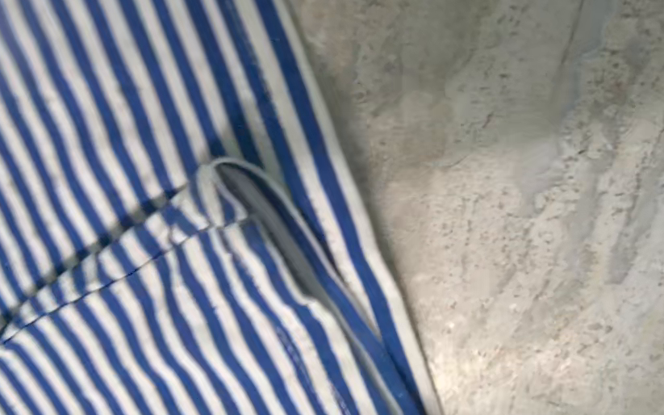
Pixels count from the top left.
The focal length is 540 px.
Camera-to-pixel (x=467, y=243) range? (in inches) Approx. 6.0 inches.
From the camera, how far is pixel (x=90, y=27)? (in inches) Approx. 5.7 inches.
What's the 3D distance pixel (x=467, y=243) to pixel (x=453, y=49)? (in inches) Approx. 1.9 inches.
